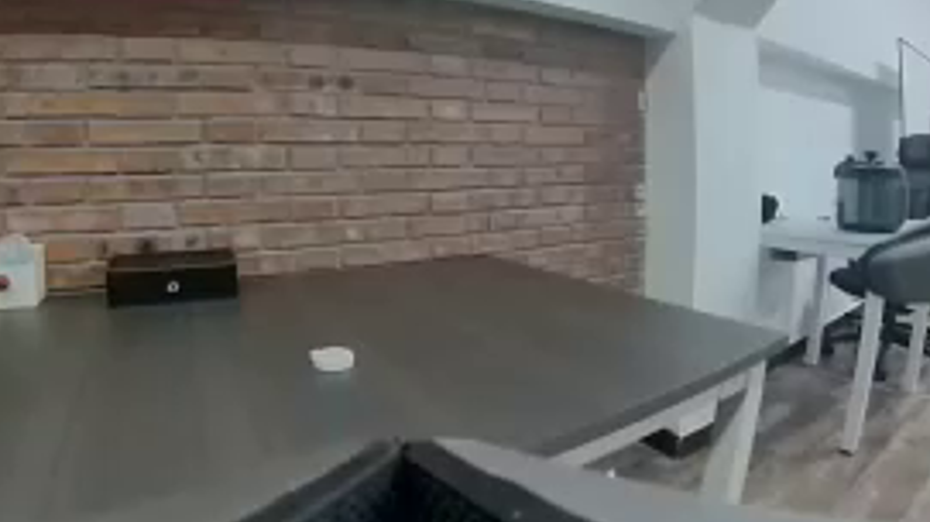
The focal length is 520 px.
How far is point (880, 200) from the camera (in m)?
1.47
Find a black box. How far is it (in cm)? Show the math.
Location: (173, 279)
Edge pixels: (104, 280), (234, 270)
Apparent size = sqrt((234 - 104)^2 + (280 - 270)^2) = 130 px
True size: about 24.6 cm
Distance from the camera = focal length * true size / apparent size = 520 * 24.6 / 130 = 98.4 cm
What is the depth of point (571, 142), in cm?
153.1
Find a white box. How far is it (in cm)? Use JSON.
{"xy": [12, 279], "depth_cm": 83.1}
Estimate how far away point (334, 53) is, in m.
1.21
